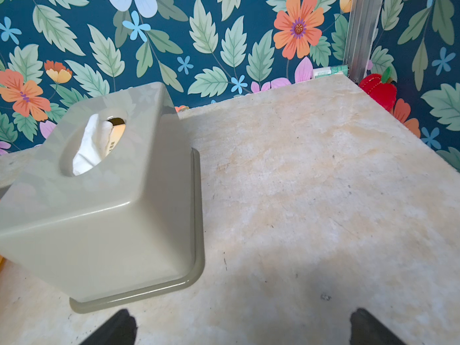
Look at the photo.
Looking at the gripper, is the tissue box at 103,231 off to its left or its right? left
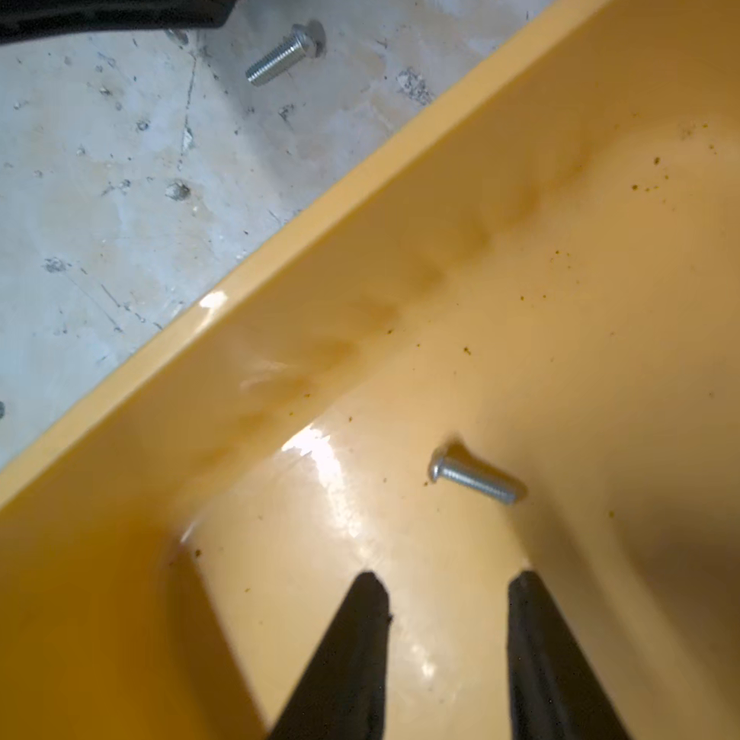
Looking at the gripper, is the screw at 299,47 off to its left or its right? left
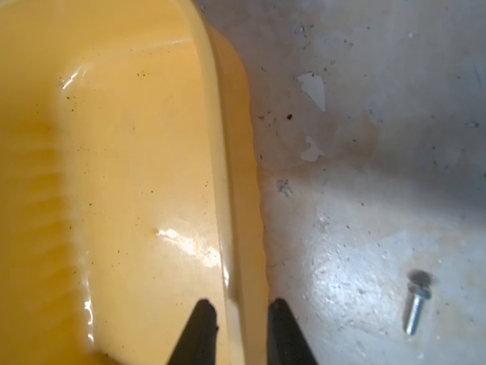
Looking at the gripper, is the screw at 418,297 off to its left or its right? right
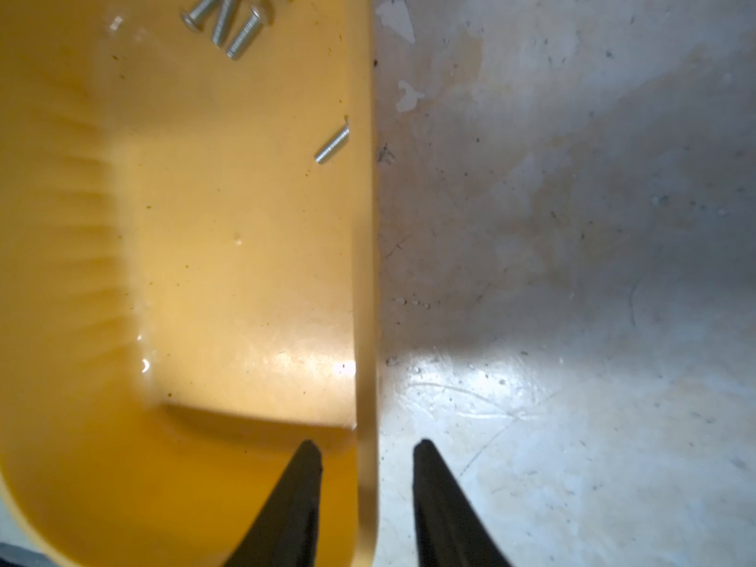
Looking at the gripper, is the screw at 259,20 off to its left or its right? left
